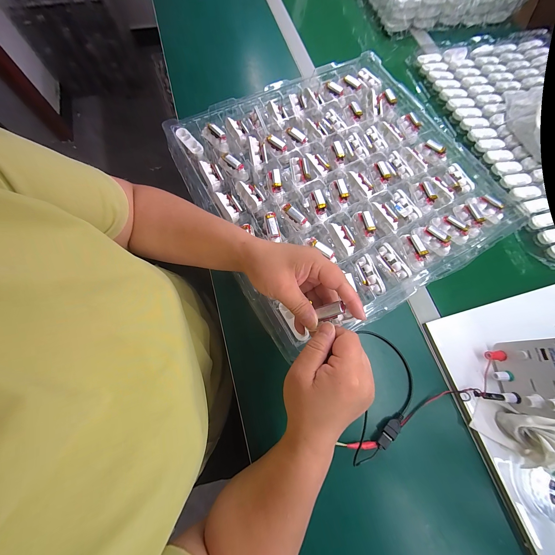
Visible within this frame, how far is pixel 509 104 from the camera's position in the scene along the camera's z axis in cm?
48.4

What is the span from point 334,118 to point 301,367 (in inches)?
17.83

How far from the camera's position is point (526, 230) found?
0.434 meters

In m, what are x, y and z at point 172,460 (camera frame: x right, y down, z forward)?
(-0.093, 0.162, 0.206)

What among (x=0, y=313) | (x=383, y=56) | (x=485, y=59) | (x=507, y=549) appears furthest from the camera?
(x=383, y=56)

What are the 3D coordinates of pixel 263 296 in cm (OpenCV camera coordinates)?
(-2.1, 2.8, 34.5)

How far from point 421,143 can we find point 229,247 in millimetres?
428

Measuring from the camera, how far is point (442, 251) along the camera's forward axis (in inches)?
14.54

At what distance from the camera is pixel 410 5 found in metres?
0.543

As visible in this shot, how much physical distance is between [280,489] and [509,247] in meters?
0.567

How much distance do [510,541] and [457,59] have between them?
0.887m

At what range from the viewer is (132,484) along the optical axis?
175 millimetres

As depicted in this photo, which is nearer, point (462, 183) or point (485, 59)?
point (462, 183)

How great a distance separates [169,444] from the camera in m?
0.209

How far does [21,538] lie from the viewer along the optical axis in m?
0.128

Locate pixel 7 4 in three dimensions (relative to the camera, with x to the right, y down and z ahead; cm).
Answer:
(-114.6, -115.9, 99.0)

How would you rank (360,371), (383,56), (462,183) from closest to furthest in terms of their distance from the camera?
(360,371) < (462,183) < (383,56)

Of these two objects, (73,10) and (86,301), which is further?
(73,10)

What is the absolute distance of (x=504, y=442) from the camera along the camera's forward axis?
302 mm

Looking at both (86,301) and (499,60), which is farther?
(499,60)

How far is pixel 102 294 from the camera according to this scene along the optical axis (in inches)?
7.66

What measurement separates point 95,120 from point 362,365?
188.9 centimetres

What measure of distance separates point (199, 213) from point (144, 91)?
169.8 cm
